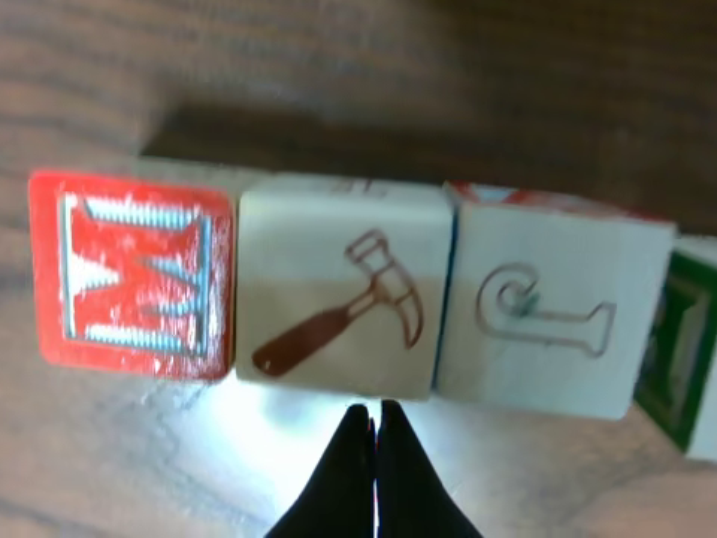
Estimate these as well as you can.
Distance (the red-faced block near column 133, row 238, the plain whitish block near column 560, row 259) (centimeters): 6.0
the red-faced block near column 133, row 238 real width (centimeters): 3.0
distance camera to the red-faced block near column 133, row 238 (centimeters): 6.9
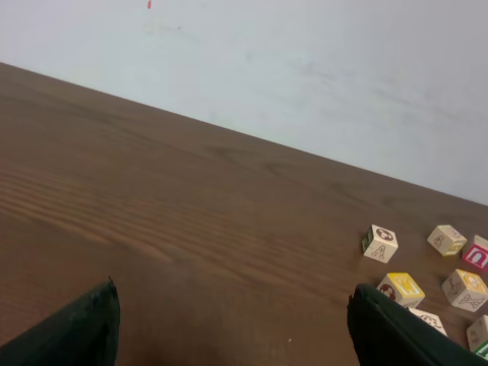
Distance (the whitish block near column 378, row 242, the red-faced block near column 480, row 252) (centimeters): 16.6
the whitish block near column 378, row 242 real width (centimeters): 3.8
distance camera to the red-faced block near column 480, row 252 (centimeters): 43.3
